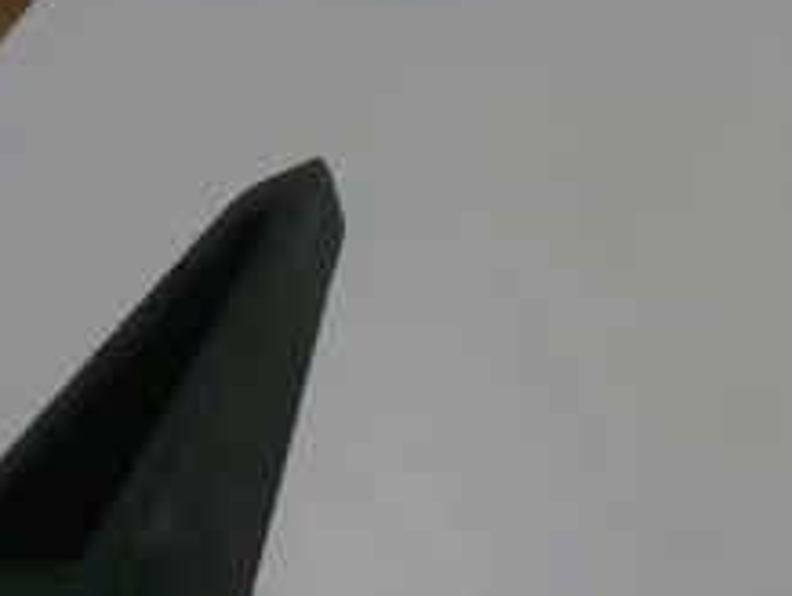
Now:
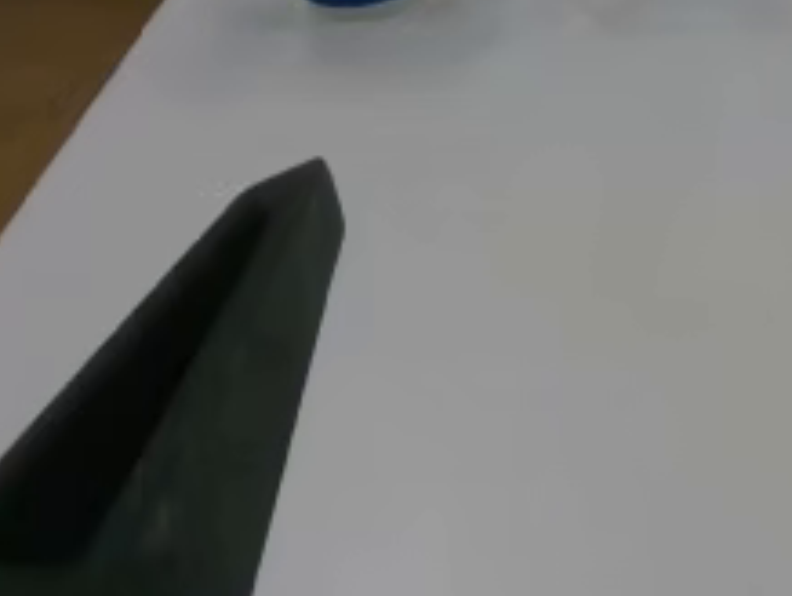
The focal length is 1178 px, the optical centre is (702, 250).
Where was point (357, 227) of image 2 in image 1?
[348, 100]
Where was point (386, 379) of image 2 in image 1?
[372, 259]
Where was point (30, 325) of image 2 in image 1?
out of view
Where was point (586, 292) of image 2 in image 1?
[590, 177]
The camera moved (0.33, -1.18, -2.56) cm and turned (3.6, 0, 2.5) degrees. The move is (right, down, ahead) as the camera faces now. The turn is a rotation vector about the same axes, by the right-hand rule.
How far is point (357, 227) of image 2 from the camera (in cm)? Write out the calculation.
In image 1: (348, 100)
Lens distortion: small
With the camera's turn undone = (348, 100) rotated by (-3.6, 0, -2.5) degrees = (345, 190)
Disparity in y = 190 - 227 = -37 px
Pixels from centre = 190 - 250 = -60 px
Depth = (focal length * move down - pixels from centre * move ahead) / disparity = (1178 * (-1.18) - (-60) * (-2.56)) / (-37) = (-1390.04 - 153.6) / (-37) = -1543.64 / (-37) = 41.7 cm
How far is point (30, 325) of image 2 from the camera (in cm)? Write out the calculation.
In image 1: out of view, so can't triangulate
Estimated depth: about 38.3 cm
